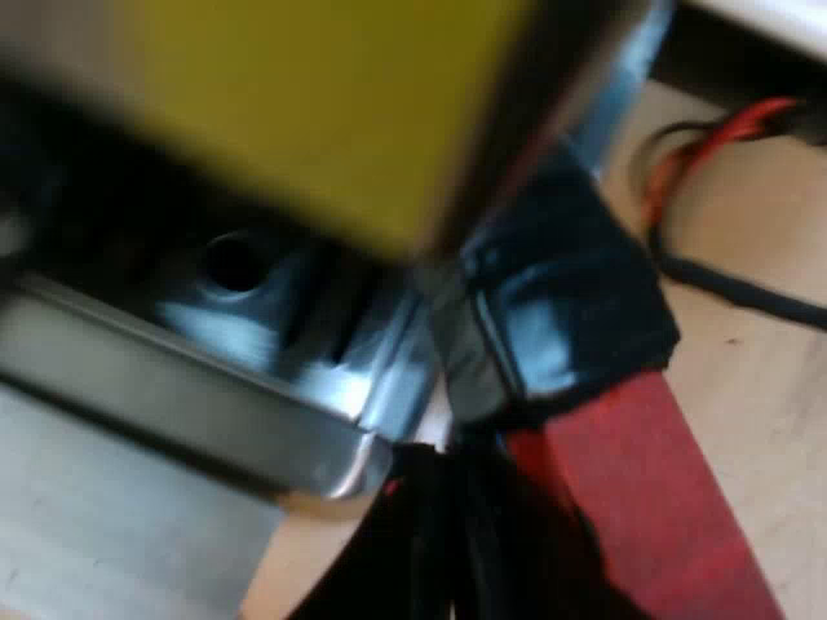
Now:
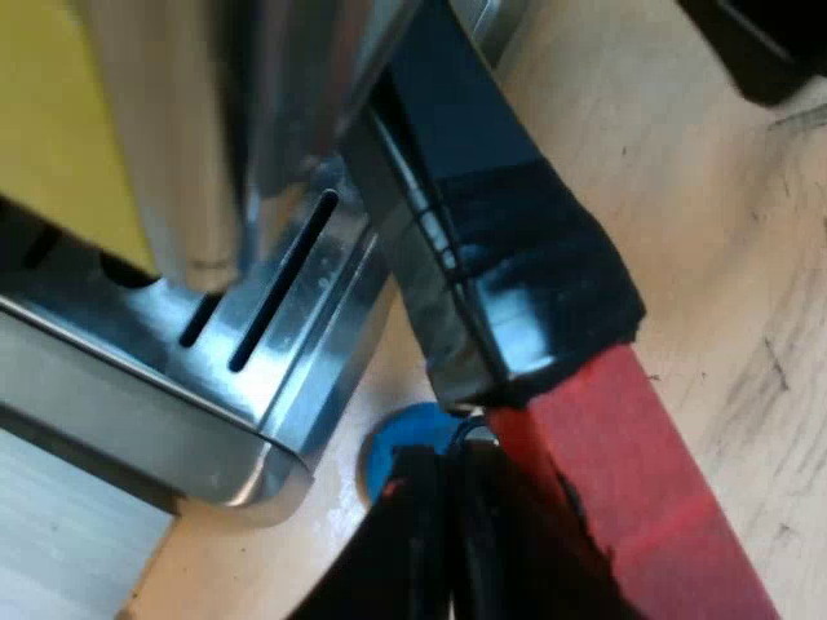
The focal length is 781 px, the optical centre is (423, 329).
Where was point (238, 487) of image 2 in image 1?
[339, 480]
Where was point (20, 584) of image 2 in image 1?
[148, 586]
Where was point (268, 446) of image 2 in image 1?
[366, 438]
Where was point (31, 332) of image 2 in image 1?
[139, 346]
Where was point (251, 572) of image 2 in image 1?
hidden
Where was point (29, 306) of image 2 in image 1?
[135, 322]
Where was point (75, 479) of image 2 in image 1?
[191, 483]
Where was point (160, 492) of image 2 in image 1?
[269, 490]
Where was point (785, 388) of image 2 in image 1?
out of view
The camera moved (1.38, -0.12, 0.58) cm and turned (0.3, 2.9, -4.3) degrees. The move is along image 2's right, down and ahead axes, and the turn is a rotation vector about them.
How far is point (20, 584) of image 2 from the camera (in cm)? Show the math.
Match in image 1: (148, 586)
Lens distortion: small
Corrected for the turn = (148, 586) rotated by (-0.3, -2.9, 4.3) degrees = (83, 572)
Parallax in x = 83 - 20 = 63 px
Pixels from centre = 83 - 423 = -340 px
Depth = (focal length * move right - pixels from centre * move ahead) / parallax = (781 * 1.38 - (-340) * 0.58) / 63 = (1077.78 - (-197.2)) / 63 = 1274.98 / 63 = 20.2 cm
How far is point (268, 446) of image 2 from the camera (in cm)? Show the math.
Match in image 1: (366, 438)
Lens distortion: small
Corrected for the turn = (366, 438) rotated by (-0.3, -2.9, 4.3) degrees = (318, 437)
Parallax in x = 318 - 268 = 50 px
Pixels from centre = 318 - 423 = -105 px
Depth = (focal length * move right - pixels from centre * move ahead) / parallax = (781 * 1.38 - (-105) * 0.58) / 50 = (1077.78 - (-60.9)) / 50 = 1138.68 / 50 = 22.8 cm
